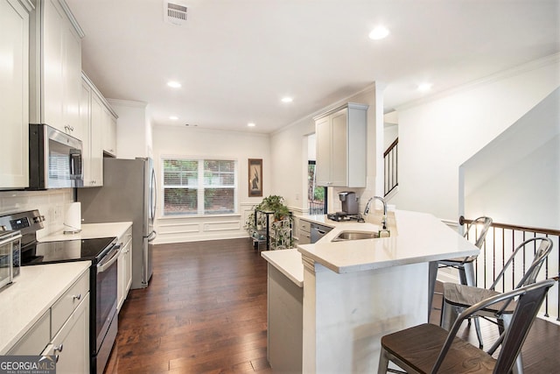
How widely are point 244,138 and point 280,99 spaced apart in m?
2.79

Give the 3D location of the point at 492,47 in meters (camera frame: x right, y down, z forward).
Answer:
(2.01, -1.32, 2.50)

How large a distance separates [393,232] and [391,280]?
0.85m

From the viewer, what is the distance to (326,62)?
285cm

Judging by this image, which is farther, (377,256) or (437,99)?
(437,99)

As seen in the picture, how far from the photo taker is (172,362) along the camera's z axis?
6.75 feet

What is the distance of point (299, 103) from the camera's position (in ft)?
14.3

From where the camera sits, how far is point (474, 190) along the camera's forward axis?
4.43 metres

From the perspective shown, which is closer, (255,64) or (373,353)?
(373,353)

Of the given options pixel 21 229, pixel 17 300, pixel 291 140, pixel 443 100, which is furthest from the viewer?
pixel 291 140

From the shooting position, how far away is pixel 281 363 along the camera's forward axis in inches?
66.1

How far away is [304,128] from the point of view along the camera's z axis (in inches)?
210

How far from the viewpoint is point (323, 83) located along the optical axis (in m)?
3.47

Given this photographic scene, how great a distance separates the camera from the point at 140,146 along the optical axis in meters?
4.17

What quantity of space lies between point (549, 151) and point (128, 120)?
20.8 ft

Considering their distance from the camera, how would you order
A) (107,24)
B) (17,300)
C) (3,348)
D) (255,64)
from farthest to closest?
(255,64)
(107,24)
(17,300)
(3,348)

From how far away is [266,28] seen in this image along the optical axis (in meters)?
2.23

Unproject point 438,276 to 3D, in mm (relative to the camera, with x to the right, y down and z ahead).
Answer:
(2255, 1268, 3746)

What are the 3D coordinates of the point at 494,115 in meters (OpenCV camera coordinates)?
(2.54, -0.85, 3.12)

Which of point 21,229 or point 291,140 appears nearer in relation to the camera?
point 21,229

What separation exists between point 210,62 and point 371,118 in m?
2.17

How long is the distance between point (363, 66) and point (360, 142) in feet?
3.48

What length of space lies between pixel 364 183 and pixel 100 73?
361 centimetres
